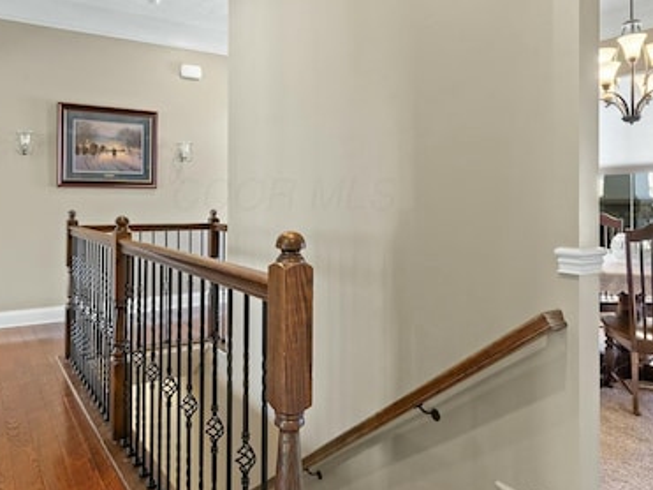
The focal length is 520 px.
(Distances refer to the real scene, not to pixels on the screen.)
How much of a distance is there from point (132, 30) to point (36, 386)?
365 cm

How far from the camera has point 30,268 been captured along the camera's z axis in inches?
190

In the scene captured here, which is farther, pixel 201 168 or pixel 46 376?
pixel 201 168

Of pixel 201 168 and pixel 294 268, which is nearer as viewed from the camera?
pixel 294 268

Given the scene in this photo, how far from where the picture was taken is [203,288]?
1.79m

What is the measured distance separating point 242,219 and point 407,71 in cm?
185

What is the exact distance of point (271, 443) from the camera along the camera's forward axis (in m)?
3.69

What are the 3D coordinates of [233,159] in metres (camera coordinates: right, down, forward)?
(-0.72, -0.66, 3.93)

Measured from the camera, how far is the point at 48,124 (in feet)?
15.8

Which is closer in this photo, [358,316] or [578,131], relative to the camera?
[578,131]

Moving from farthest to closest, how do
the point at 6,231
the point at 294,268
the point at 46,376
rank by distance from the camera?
the point at 6,231
the point at 46,376
the point at 294,268

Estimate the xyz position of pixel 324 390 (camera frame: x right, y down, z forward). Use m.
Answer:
(-0.02, 0.81, 3.07)

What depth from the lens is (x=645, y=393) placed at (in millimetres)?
3543

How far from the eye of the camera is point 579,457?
183 cm

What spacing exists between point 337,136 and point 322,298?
93 centimetres

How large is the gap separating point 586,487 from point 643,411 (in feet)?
5.52

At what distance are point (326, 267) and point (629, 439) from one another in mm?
1735

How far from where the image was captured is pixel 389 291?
260cm

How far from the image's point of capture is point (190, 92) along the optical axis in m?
5.65

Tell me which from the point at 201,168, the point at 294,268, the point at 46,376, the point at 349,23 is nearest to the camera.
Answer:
the point at 294,268

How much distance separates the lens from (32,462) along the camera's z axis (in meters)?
2.37

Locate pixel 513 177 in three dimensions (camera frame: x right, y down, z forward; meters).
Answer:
(0.69, -0.26, 2.01)

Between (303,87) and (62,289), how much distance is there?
11.3 ft
